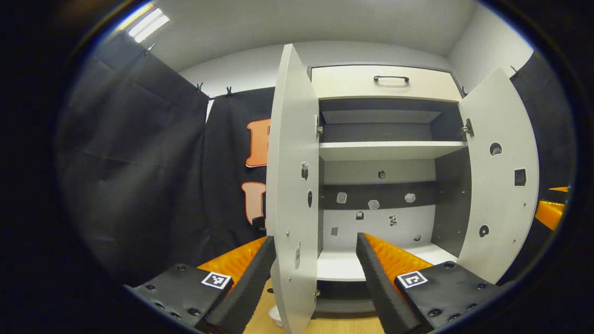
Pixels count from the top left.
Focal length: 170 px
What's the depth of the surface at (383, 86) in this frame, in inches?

Roughly 12.0 in

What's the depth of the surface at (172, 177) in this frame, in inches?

Roughly 29.0 in

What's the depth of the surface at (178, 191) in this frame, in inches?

Roughly 30.3 in

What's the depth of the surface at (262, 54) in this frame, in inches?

Roughly 39.5 in

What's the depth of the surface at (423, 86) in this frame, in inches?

Roughly 10.7 in

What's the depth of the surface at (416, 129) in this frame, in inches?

Roughly 17.7 in

